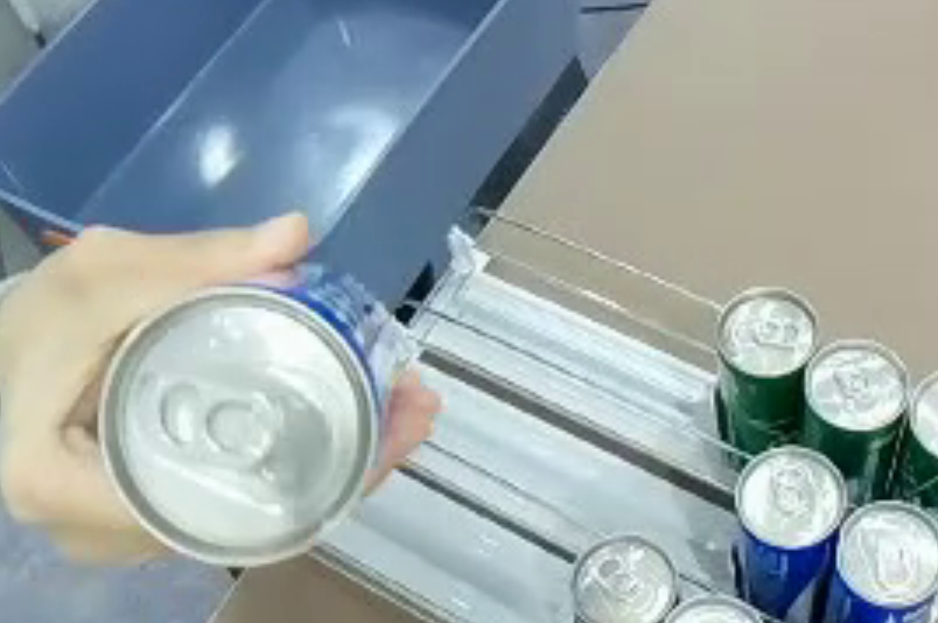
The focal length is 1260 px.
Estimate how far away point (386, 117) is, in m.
0.632
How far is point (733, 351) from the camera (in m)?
0.616
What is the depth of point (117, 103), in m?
0.608
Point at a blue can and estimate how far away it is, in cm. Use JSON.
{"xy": [894, 554], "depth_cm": 55.5}
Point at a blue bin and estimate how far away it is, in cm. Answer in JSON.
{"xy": [334, 47], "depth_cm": 65.8}
